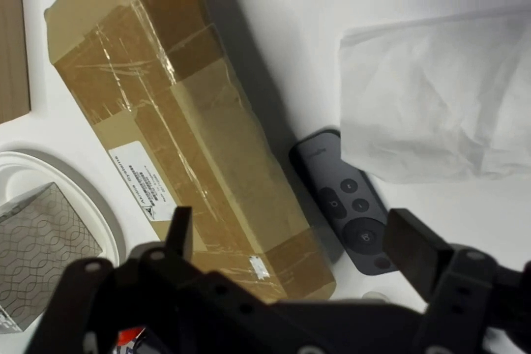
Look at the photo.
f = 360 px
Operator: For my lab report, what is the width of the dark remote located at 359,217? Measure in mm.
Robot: 48 millimeters
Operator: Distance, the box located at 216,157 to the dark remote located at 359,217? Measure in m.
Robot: 0.139 meters
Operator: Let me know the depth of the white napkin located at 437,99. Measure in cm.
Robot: 24.0 centimeters
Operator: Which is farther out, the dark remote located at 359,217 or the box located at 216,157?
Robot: the dark remote
